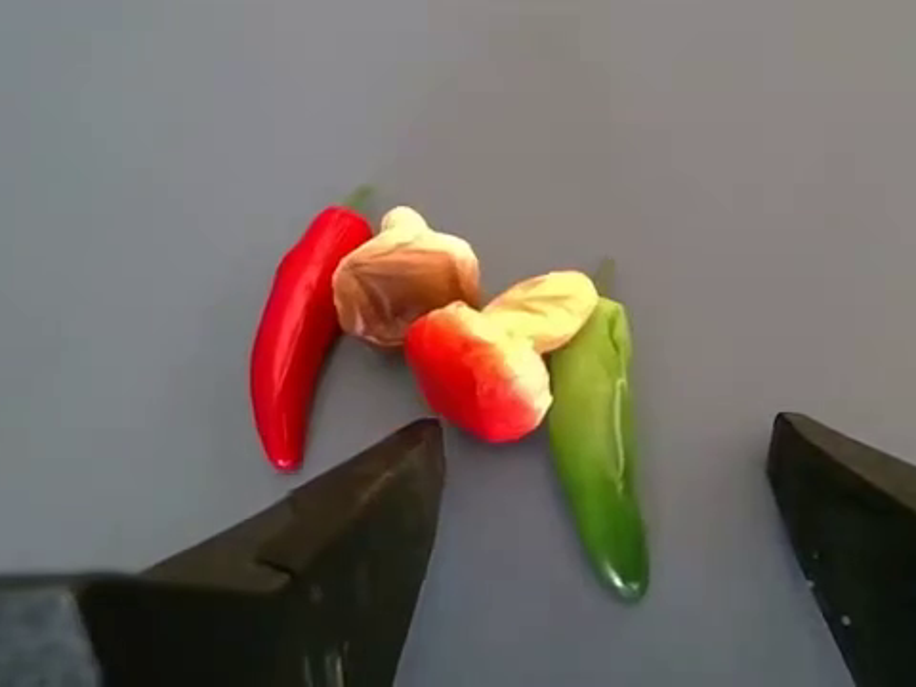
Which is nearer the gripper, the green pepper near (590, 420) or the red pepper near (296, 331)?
The green pepper.

